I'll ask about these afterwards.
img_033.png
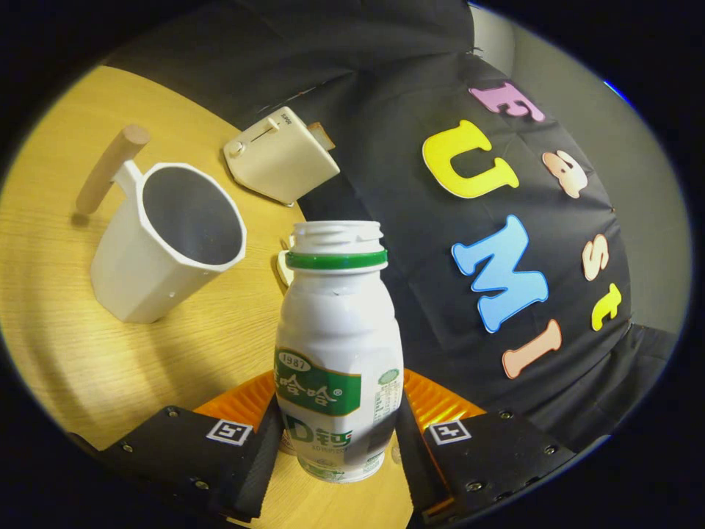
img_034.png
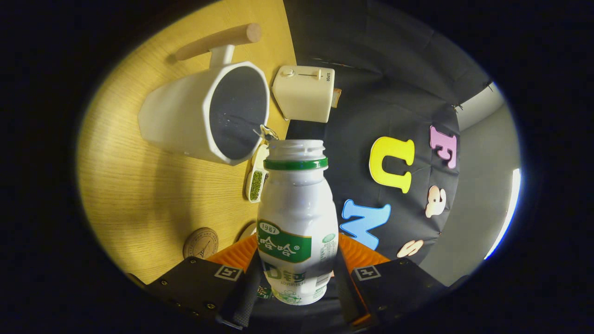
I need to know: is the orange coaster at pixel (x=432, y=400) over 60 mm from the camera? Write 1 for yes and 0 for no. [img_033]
1
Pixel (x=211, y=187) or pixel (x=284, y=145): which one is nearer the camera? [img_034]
pixel (x=284, y=145)
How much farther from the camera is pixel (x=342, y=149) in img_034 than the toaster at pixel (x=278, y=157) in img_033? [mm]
361 mm
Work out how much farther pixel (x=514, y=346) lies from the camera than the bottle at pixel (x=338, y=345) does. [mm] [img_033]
622 mm
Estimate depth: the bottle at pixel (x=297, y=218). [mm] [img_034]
82 mm
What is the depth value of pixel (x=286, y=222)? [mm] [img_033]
591 mm
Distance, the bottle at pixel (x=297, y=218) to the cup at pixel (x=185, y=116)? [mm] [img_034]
94 mm
